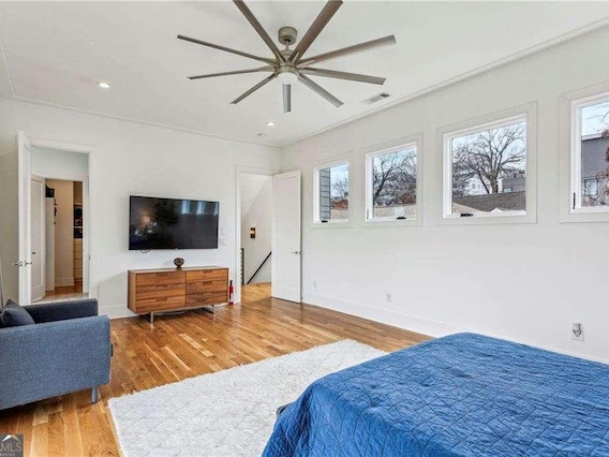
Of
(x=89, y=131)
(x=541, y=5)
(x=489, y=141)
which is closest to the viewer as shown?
(x=541, y=5)

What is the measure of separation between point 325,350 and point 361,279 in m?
1.68

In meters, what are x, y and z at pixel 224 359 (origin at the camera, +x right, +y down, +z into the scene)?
(-0.79, 1.29, 3.34)

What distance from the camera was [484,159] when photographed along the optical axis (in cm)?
385

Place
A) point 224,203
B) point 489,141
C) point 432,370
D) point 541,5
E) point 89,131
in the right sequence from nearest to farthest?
point 432,370 < point 541,5 < point 489,141 < point 89,131 < point 224,203

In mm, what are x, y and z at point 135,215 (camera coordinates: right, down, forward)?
(-2503, -196, 5002)

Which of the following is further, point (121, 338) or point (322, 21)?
point (121, 338)

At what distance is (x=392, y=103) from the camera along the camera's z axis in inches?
179

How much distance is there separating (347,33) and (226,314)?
408cm

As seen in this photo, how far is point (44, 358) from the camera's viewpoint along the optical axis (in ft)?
7.33

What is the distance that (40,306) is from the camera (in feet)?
9.55

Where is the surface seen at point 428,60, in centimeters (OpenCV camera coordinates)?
(122, -166, 341)

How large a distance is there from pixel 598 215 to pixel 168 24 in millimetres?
3893

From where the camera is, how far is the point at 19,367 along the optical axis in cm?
214

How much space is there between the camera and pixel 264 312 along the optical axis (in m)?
5.37

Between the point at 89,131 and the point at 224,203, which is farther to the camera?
the point at 224,203

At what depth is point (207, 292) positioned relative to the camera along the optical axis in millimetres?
5244

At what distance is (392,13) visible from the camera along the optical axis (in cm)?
265

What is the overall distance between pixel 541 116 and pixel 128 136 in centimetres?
526

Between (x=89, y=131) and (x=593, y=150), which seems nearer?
(x=593, y=150)

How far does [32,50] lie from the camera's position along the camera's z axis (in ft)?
10.3

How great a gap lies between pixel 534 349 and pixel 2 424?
3284 millimetres

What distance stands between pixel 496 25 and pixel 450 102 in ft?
3.87
